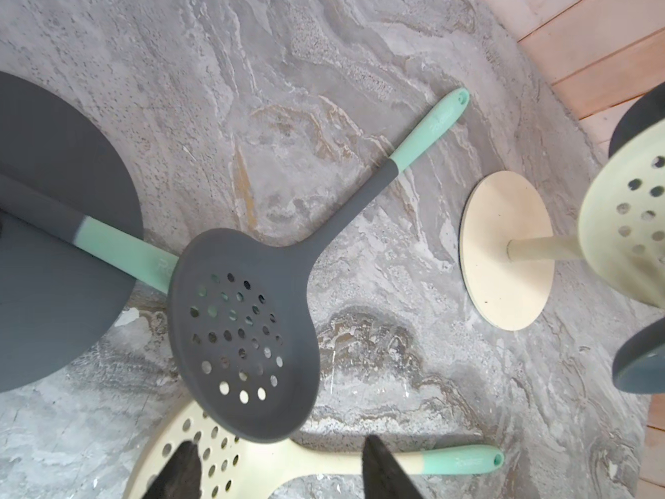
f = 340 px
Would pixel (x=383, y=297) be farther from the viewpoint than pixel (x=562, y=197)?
no
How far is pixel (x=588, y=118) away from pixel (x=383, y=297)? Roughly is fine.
approx. 14 in
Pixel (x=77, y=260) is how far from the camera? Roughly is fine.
approx. 6 in
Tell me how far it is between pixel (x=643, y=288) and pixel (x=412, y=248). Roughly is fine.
approx. 5 in
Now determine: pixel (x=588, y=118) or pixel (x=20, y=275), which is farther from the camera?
pixel (x=588, y=118)
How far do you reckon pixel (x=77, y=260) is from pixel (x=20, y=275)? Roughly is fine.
approx. 1 in
